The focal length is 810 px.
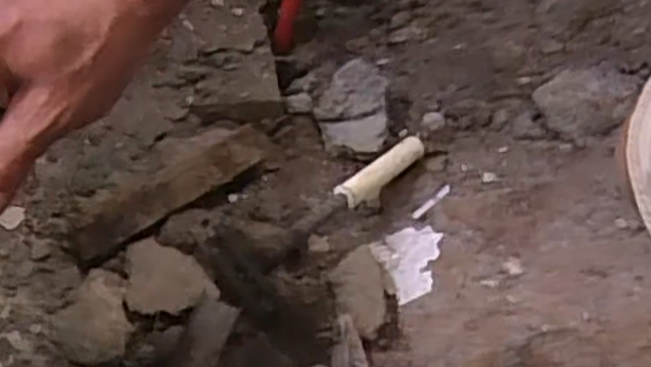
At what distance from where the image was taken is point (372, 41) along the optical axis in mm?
1034

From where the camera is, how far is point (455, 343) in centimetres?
78.8

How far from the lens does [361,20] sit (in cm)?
108.1

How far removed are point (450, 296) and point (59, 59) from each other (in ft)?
1.874

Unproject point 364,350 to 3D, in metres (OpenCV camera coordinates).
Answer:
(0.032, 0.153, 0.795)

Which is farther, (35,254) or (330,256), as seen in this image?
(330,256)

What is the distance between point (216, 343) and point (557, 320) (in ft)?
1.018

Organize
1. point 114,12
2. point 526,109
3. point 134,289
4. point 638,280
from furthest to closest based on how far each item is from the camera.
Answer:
point 526,109
point 638,280
point 134,289
point 114,12

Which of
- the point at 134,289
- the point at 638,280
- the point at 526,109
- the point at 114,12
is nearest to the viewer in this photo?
the point at 114,12

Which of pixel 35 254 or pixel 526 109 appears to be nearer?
pixel 35 254

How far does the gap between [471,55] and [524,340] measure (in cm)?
35.2

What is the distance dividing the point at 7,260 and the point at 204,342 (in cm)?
20.9

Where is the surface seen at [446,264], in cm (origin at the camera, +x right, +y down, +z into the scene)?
(11.7, 7.9, 86.4)

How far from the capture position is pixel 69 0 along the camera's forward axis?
35.0cm

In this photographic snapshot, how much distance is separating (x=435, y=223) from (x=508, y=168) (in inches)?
3.89

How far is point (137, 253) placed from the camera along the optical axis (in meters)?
0.778

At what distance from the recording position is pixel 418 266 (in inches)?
34.04

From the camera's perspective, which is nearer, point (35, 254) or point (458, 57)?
point (35, 254)

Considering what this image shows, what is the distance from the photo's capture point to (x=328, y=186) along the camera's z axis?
0.922 meters

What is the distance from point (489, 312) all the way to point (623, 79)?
0.315 meters

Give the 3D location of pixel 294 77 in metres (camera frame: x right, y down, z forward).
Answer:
(-0.038, -0.130, 1.000)

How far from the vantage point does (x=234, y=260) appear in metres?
0.773

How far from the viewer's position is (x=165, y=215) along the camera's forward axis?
80.5 cm
